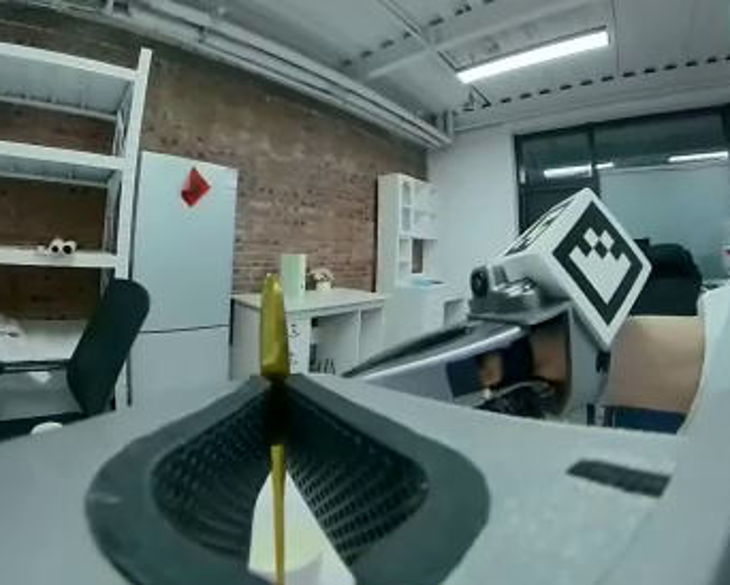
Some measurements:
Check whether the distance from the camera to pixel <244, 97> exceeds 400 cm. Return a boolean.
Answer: False
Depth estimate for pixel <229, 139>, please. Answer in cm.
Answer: 206.0 cm.
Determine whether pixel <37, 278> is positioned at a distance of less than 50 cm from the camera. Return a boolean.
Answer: False
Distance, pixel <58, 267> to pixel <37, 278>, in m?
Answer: 0.140 m.
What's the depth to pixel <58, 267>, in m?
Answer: 1.301 m.
